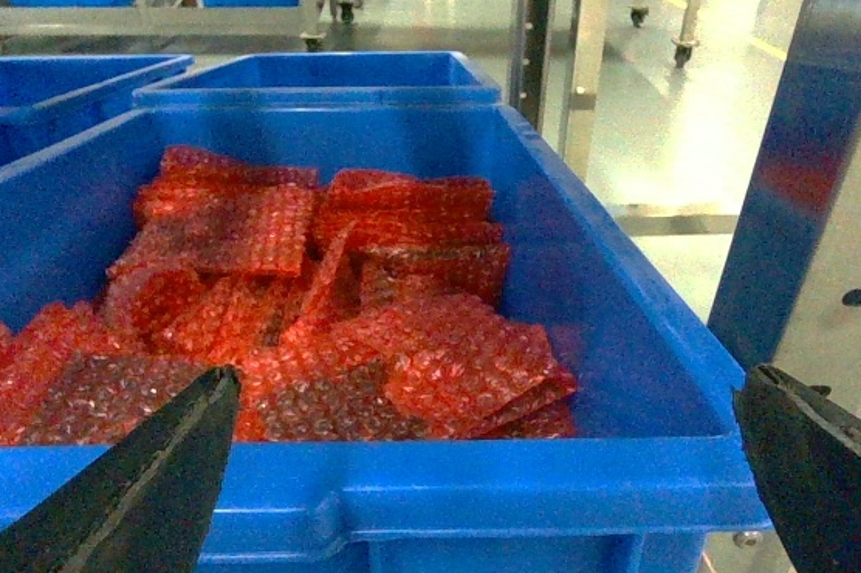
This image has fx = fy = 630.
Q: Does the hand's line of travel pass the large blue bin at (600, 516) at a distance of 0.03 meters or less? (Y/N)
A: N.
